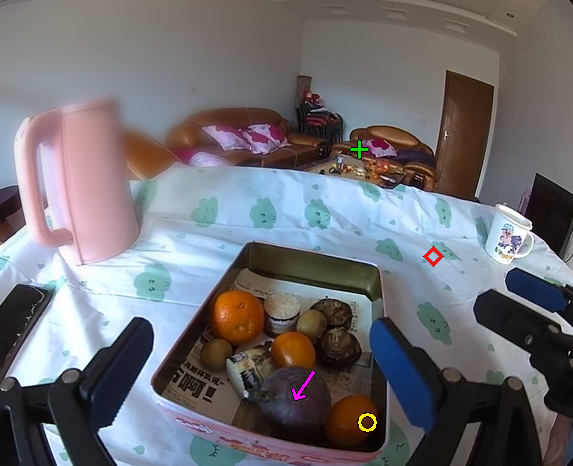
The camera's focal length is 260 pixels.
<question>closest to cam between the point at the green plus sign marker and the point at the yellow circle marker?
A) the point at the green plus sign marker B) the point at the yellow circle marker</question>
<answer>B) the point at the yellow circle marker</answer>
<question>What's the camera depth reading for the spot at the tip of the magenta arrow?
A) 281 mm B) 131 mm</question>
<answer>B) 131 mm</answer>
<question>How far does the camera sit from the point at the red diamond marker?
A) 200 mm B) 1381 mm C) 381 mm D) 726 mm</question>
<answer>C) 381 mm</answer>
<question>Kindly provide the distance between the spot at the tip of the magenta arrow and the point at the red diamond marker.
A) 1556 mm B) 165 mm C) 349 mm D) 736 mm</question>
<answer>C) 349 mm</answer>
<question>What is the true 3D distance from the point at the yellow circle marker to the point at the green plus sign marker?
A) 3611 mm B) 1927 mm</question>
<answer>A) 3611 mm</answer>
